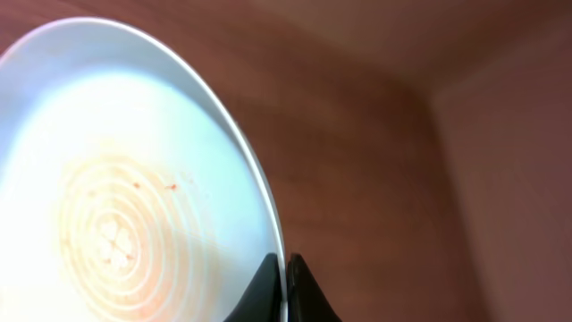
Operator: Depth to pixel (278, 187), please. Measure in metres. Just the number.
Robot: 0.366
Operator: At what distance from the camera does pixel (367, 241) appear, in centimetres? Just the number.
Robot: 42.0
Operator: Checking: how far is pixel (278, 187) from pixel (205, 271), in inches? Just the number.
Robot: 9.9
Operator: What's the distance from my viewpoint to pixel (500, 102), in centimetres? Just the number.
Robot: 57.6
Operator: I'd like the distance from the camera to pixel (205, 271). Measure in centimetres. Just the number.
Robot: 11.6
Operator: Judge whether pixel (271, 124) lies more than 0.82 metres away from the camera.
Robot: no
